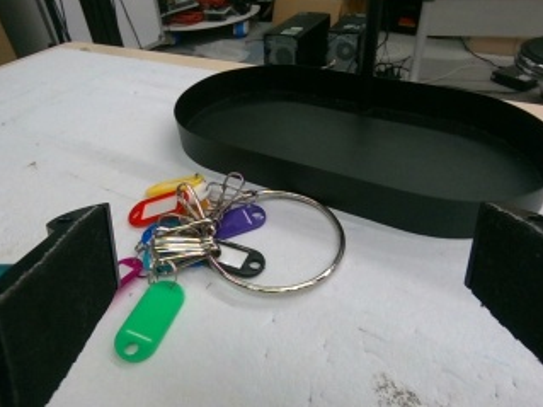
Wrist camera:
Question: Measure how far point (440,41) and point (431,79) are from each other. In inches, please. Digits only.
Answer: 25

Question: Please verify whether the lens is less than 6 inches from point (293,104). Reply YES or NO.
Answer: NO

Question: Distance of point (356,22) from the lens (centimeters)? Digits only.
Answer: 170

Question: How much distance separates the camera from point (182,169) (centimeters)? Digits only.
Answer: 30

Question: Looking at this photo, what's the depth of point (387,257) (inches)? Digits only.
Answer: 9

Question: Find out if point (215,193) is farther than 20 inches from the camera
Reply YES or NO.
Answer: NO

